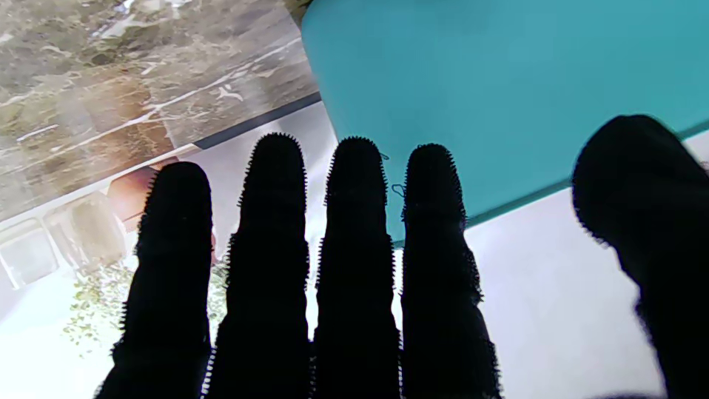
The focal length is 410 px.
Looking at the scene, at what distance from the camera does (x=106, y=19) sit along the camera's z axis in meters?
0.163

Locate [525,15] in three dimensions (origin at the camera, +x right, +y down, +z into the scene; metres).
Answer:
(0.088, -0.095, 0.204)

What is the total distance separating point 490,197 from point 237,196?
0.430 metres

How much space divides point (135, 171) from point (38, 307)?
222 millimetres

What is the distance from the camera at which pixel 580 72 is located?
20.4 cm

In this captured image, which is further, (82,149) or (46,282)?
(46,282)

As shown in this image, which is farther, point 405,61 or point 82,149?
point 82,149

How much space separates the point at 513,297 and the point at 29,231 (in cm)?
67.1

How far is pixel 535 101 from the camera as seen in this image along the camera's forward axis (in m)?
0.204

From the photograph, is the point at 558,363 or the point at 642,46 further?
the point at 558,363

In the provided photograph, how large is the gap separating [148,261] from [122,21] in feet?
0.414

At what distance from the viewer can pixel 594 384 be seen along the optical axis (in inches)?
24.89

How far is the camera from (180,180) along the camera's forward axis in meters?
0.108

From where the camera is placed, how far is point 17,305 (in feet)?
1.726

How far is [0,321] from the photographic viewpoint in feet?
1.731

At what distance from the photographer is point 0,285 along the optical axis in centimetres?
52.4

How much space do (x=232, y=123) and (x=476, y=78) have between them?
0.329 metres

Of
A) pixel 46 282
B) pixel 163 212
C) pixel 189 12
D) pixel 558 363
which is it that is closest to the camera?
pixel 163 212

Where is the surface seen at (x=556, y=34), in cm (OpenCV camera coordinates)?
(10.4, -8.5, 20.4)

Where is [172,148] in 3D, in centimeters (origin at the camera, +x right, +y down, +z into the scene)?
(-21.2, -6.0, 46.8)

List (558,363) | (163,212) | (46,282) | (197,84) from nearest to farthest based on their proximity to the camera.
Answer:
(163,212), (197,84), (46,282), (558,363)

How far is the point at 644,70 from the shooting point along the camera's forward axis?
20.3 cm

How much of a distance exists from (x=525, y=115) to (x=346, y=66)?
9.8 centimetres
